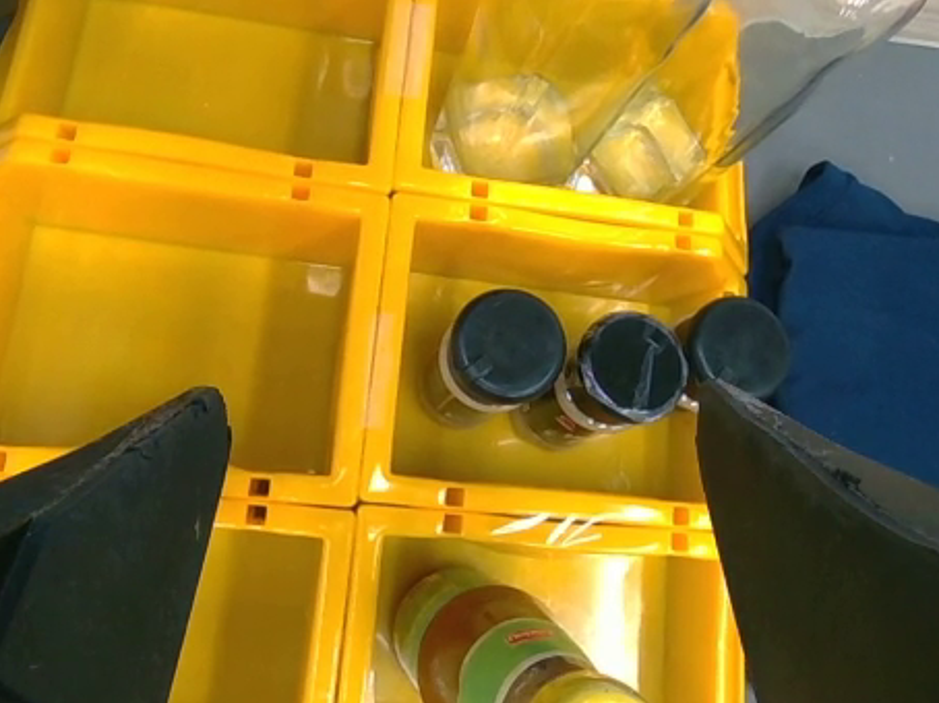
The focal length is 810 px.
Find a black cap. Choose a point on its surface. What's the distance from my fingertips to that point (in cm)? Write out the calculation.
Where the fingertips would meet: at (458, 403), depth ≈ 14.9 cm
Black cap: at (509, 340), depth ≈ 28.2 cm
Forward = object depth - fingertip depth = 28.2 - 14.9 = 13.3 cm
Right of the fingertips ≈ 1.9 cm
Down from the fingertips ≈ -0.5 cm
Distance = √(forward² + right² + down²) = √(13.3² + 1.9² + (-0.5)²) = 13.4 cm
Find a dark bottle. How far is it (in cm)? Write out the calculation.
Pixel: (623, 379)
Opposite edges: (570, 359), (645, 422)
Size in the image = √((645 - 570)² + (422 - 359)²) = 98 px
Real size ≈ 3.4 cm
Depth = focal length × real size / size in the image = 810 × 3.4 / 98 = 28.1 cm
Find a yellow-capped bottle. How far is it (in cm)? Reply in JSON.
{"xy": [513, 691], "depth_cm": 20.0}
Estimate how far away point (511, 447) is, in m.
0.380
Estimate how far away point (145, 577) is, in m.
0.112
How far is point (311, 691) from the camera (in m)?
0.273
